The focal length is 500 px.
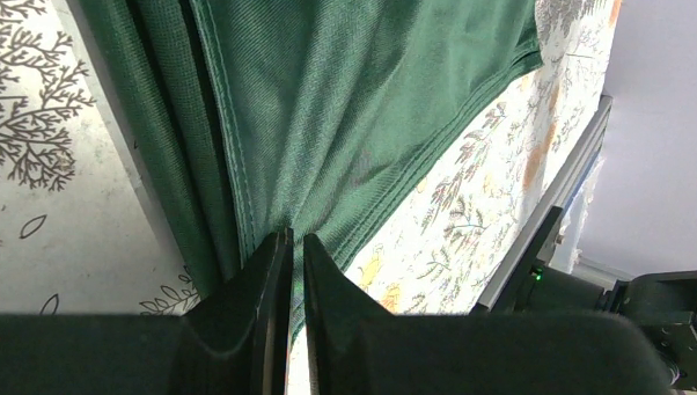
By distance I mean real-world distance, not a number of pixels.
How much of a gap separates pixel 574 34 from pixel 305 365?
33.5cm

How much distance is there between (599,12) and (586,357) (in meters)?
0.49

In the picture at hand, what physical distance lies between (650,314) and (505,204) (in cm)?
14.8

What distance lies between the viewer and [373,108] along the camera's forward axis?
17.3 centimetres

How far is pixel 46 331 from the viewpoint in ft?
0.11

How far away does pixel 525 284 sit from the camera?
466 millimetres

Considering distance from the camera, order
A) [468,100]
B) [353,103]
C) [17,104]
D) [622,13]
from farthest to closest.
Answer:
[622,13]
[468,100]
[353,103]
[17,104]

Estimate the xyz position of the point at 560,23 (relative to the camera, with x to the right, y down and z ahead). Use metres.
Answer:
(0.146, -0.120, 0.352)

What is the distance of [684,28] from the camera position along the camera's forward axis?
567 mm

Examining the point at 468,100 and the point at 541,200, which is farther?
the point at 541,200

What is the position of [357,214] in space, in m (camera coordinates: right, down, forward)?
(0.003, 0.006, 0.188)

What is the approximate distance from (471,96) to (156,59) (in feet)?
0.59

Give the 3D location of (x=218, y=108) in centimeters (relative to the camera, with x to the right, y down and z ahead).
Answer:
(-3.0, -2.0, 11.1)

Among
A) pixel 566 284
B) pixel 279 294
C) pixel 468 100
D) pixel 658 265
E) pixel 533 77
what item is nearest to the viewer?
pixel 279 294

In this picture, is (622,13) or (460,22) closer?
(460,22)

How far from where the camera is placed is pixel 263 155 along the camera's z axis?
0.13 m

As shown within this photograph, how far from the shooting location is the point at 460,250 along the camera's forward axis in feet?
1.04

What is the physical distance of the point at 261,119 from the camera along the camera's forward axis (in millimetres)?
129

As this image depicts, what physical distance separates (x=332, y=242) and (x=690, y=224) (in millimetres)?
696

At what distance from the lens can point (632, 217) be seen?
2.449ft

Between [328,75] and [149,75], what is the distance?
0.06m

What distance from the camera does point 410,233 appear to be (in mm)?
244

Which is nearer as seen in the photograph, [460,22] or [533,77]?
[460,22]
